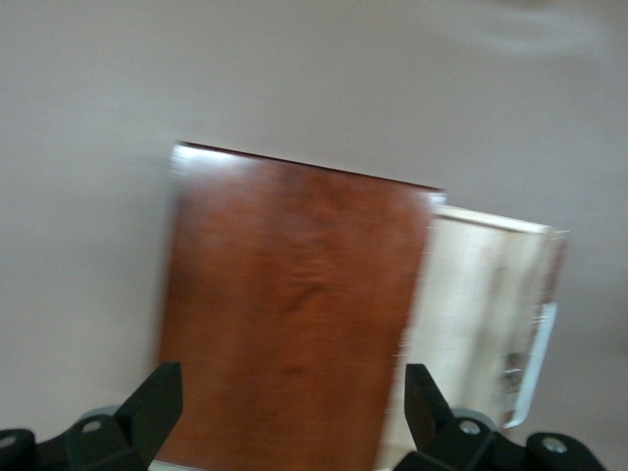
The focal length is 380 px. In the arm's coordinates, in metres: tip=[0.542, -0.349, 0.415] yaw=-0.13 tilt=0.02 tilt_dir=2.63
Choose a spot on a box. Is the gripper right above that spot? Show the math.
Box: pixel (294, 294)
Spot straight below the gripper: (312, 285)
Error right in the image ≈ -0.018 m
Error up in the image ≈ -0.009 m
Image right, in the arm's axes = (cos(yaw), sin(yaw)) = (cos(-0.13), sin(-0.13)) = (0.992, -0.130)
Image up, in the arm's axes = (-sin(yaw), cos(yaw)) = (0.130, 0.992)
Move = error right * image right + error up * image up = -0.018 * (0.992, -0.130) + (-0.009) * (0.130, 0.992) = (-0.019, -0.007) m
New position = tip + move = (0.542, -0.349) + (-0.019, -0.007) = (0.523, -0.356) m
Length of the move = sqrt((-0.019)^2 + (-0.007)^2) = 0.02025 m
Lined up (within 0.02 m)? 0.02025 >= 0.02, so no
